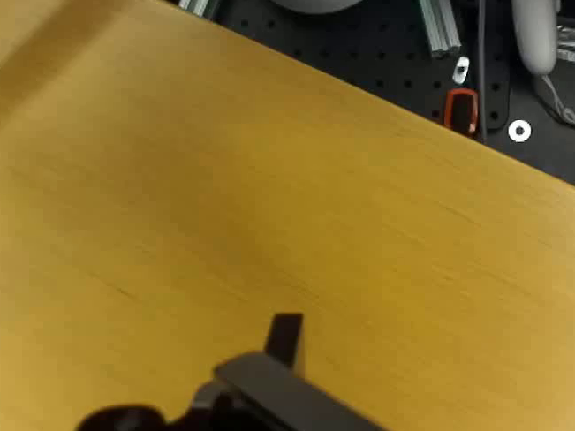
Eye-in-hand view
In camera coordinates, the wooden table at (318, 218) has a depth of 18 inches.
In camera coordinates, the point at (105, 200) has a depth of 19 inches.
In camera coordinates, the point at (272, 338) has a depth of 6 inches.
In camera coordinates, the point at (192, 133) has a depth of 18 inches.
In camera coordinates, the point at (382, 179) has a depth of 17 inches.
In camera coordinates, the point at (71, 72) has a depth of 19 inches.
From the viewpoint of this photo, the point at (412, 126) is 17 inches away.
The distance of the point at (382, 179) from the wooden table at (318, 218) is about 2 inches.
